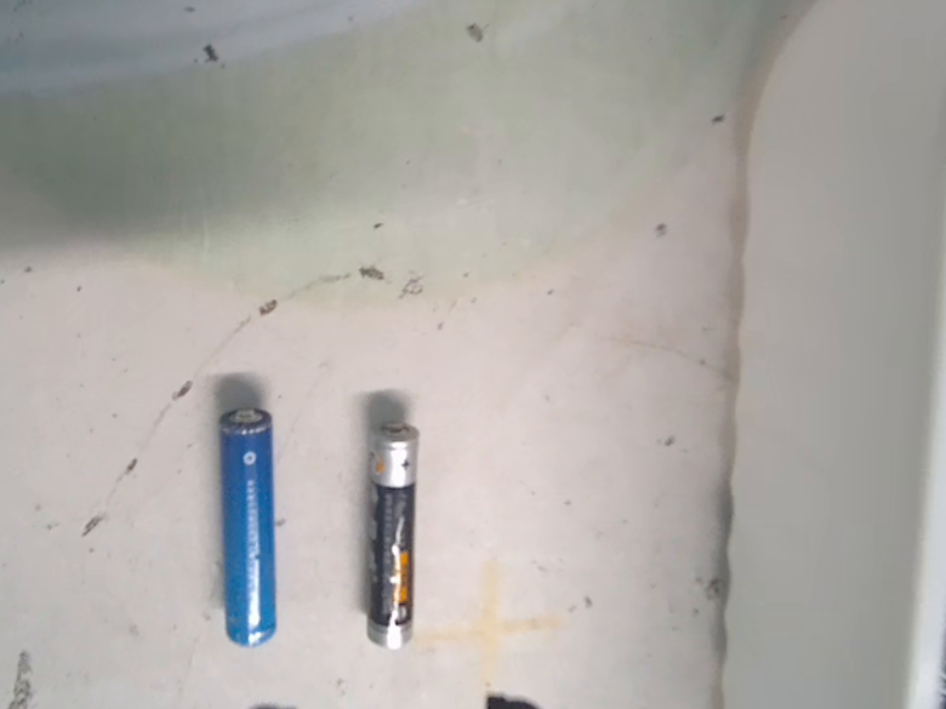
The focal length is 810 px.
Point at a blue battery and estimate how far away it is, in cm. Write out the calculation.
Pixel: (249, 530)
Edge pixels: (245, 406), (252, 646)
Size in pixels = √((252 − 245)² + (646 − 406)²) = 240 px
Physical size ≈ 4.6 cm
Depth = focal length × physical size / size in pixels = 810 × 4.6 / 240 = 15.5 cm
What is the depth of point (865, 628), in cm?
12.8
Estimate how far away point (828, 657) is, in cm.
13.9
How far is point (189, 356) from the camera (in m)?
0.158
